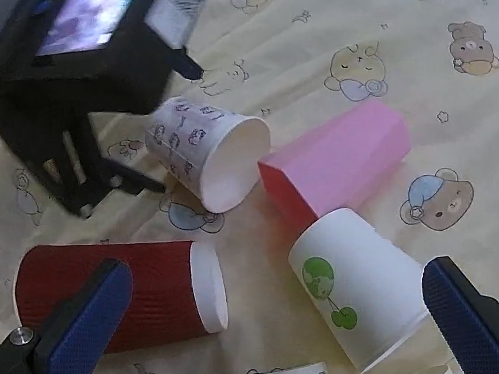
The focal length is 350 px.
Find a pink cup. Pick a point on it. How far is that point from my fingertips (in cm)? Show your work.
Where the fingertips would meet: at (280, 258), depth ≈ 12.9 cm
Pink cup: at (331, 168), depth ≈ 21.1 cm
Ahead = object depth - fingertip depth = 21.1 - 12.9 = 8.2 cm
Right of the fingertips ≈ 3.1 cm
Down from the fingertips ≈ -3.2 cm
Straight-line distance = √(ahead² + right² + down²) = √(8.2² + 3.1² + (-3.2)²) = 9.3 cm
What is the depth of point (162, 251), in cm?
19.8
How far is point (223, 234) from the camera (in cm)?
25.0
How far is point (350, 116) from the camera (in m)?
0.23
